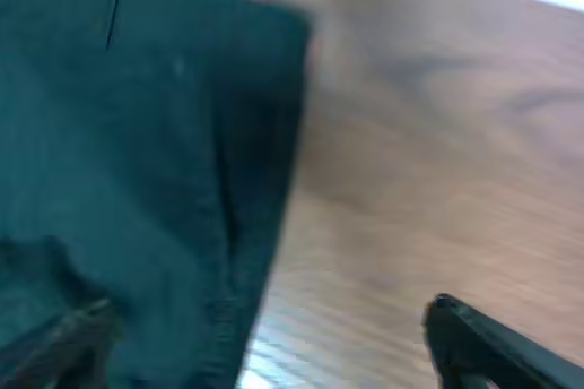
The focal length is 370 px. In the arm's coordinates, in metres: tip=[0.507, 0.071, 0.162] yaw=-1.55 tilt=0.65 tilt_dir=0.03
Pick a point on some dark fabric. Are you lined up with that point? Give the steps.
Dark fabric: pixel (104, 102)
Where the gripper would land, going straight down: (273, 278)
Offset right in the image ≈ -0.092 m
Offset up in the image ≈ 0.096 m
Image right, in the arm's axes = (cos(yaw), sin(yaw)) = (cos(-1.55), sin(-1.55)) = (0.021, -1.000)
Image up, in the arm's axes = (-sin(yaw), cos(yaw)) = (1.000, 0.021)
Move = offset right × image right + offset up × image up = -0.092 × (0.021, -1.000) + 0.096 × (1.000, 0.021) = (0.094, 0.094) m
Target = tip + move = (0.507, 0.071) + (0.094, 0.094) = (0.601, 0.165) m
Length of the move = √(0.094² + 0.094²) = 0.133 m
Lined up (within 0.02 m)? 0.133 ≥ 0.02, so no
